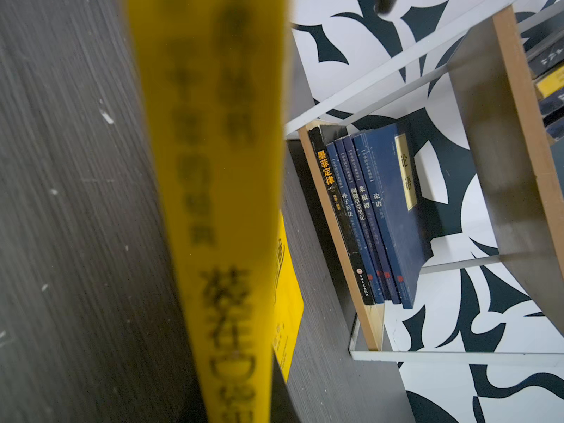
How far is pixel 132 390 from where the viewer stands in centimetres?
9.5

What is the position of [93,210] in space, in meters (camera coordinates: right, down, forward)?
(-0.086, 0.000, 0.098)

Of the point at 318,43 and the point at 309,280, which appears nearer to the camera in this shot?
the point at 309,280

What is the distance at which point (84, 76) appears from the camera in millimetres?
108

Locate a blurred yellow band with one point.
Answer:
(219, 183)

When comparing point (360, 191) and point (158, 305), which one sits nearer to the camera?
point (158, 305)

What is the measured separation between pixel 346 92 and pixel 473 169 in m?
0.354

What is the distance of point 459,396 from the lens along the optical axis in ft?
1.876

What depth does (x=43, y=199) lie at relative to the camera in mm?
83

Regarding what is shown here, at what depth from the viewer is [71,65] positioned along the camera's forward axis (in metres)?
0.104

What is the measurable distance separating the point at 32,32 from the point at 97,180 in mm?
67

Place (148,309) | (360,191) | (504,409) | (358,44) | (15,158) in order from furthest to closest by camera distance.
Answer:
(504,409), (358,44), (360,191), (148,309), (15,158)

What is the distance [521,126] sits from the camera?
0.217 m

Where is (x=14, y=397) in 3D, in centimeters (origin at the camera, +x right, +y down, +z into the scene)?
(-8.6, 5.7, 6.4)

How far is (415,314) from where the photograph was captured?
22.30 inches

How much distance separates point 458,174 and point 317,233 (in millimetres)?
325

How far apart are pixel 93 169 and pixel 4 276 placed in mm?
52

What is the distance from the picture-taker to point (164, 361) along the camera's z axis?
110 mm
